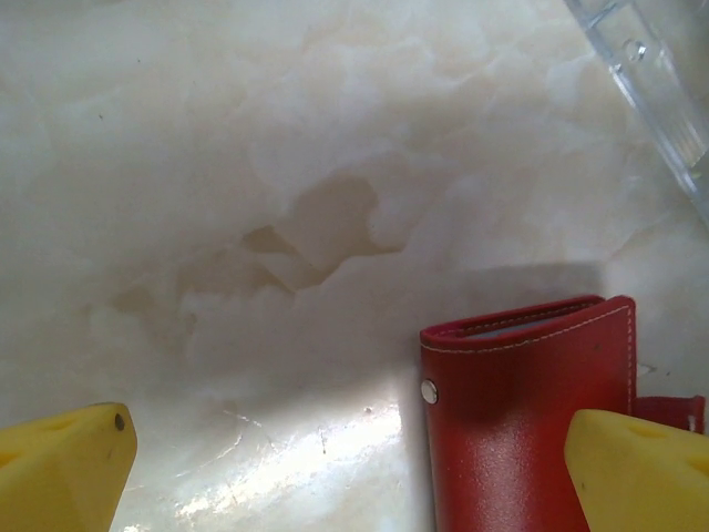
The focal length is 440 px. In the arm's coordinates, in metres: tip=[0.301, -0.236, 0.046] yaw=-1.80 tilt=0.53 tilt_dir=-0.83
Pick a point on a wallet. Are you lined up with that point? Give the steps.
Wallet: pixel (532, 421)
Spot straight below the gripper: (315, 386)
Error right in the picture ≈ 0.054 m
Error up in the picture ≈ -0.008 m
Picture right, in the arm's axes = (cos(yaw), sin(yaw)) = (cos(-1.80), sin(-1.80)) = (-0.227, -0.974)
Picture up, in the arm's axes = (-sin(yaw), cos(yaw)) = (0.974, -0.227)
Move = error right × picture right + error up × picture up = 0.054 × (-0.227, -0.974) + (-0.008) × (0.974, -0.227) = (-0.020, -0.051) m
Target = tip + move = (0.301, -0.236) + (-0.020, -0.051) = (0.281, -0.287) m
Distance to move = √((-0.020)² + (-0.051)²) = 0.055 m
Lined up (within 0.02 m)? 0.055 ≥ 0.02, so no
